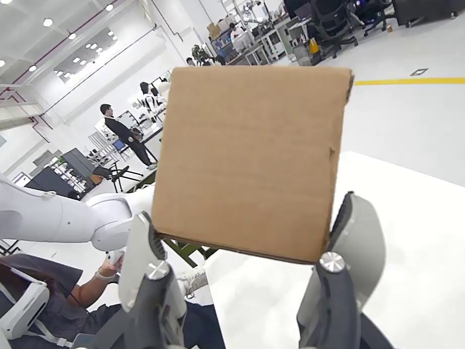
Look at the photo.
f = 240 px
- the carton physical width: 8 centimeters.
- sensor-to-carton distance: 10 centimeters.
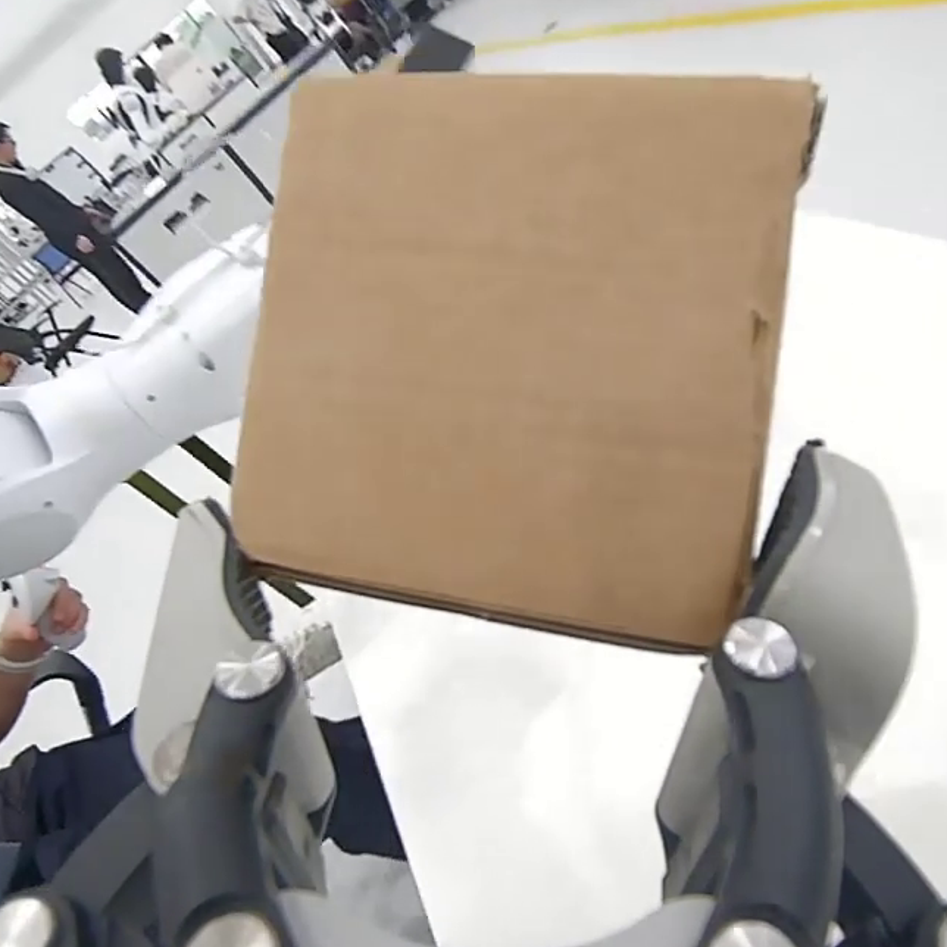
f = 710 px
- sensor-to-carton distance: 10 centimeters.
